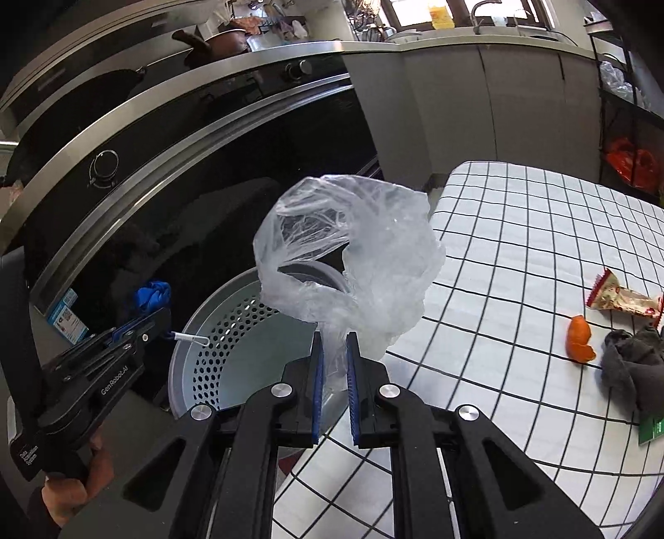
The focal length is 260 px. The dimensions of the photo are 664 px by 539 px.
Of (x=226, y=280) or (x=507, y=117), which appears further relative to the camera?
(x=507, y=117)

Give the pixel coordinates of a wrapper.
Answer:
(623, 297)

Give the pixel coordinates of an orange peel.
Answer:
[580, 338]

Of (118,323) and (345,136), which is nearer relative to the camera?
(118,323)

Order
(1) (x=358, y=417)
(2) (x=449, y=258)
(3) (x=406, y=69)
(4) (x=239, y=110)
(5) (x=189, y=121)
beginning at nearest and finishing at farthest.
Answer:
(1) (x=358, y=417), (2) (x=449, y=258), (5) (x=189, y=121), (4) (x=239, y=110), (3) (x=406, y=69)

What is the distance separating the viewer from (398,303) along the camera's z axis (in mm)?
131

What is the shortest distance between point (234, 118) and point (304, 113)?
0.19 meters

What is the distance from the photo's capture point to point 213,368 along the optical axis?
0.35 m

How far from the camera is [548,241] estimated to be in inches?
9.32

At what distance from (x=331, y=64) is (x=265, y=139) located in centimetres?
33.8

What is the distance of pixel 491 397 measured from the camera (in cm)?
16.2

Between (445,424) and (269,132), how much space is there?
0.54 meters

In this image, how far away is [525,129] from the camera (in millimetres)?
690

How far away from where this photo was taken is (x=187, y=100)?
287 millimetres

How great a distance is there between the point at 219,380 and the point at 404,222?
35.7 centimetres

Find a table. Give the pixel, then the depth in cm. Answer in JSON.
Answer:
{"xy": [518, 257], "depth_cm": 24.2}

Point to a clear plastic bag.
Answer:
[353,257]

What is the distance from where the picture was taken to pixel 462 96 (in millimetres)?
765

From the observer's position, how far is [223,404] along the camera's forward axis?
0.32m

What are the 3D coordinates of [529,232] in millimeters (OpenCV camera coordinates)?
(258, -67, 259)

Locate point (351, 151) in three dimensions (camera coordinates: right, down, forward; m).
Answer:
(0.050, -0.369, 0.647)
